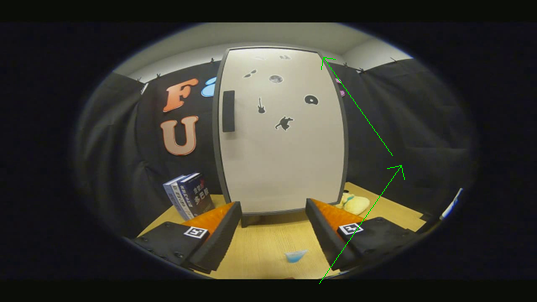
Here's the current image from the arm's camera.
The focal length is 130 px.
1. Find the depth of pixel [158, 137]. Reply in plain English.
I'd estimate 0.750 meters.
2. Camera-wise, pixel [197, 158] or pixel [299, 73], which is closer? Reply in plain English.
Pixel [299, 73] is nearer.
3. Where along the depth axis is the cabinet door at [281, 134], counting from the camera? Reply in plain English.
Maybe 0.354 meters.
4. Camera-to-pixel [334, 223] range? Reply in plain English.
Around 0.078 meters.
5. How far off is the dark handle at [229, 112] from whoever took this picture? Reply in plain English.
That's 0.350 meters.
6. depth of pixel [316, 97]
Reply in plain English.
Estimated at 0.346 meters.
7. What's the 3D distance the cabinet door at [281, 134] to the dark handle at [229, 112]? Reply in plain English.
That's roughly 0.160 meters.
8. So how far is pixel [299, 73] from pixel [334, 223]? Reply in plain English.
Roughly 0.417 meters.
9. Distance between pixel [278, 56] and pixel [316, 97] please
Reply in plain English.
roughly 0.193 meters
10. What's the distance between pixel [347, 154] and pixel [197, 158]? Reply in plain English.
Roughly 0.805 meters in a straight line.
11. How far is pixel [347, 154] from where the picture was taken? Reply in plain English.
0.343 meters, roughly.
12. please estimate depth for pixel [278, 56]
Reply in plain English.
Close to 0.350 meters.
